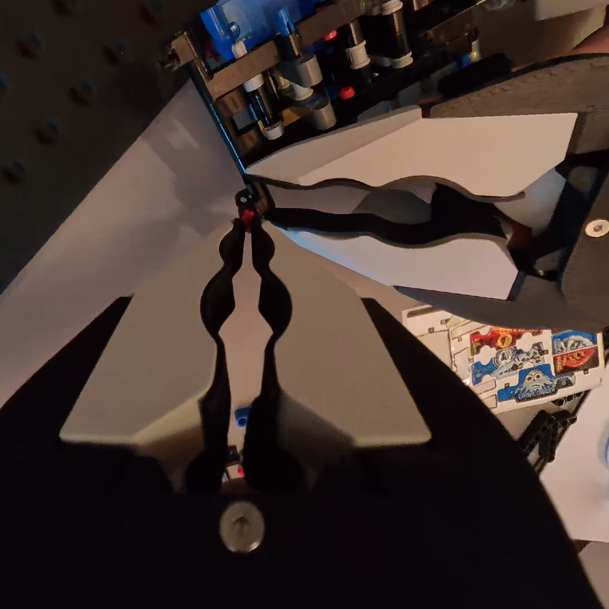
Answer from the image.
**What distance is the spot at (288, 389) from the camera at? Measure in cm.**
~7.4 cm

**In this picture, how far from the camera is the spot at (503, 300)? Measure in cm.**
~15.7 cm

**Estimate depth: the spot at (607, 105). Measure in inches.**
~4.5 in

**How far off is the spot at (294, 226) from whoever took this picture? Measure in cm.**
~14.9 cm

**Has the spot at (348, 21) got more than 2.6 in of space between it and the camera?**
yes

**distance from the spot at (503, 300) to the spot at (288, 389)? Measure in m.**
~0.113 m

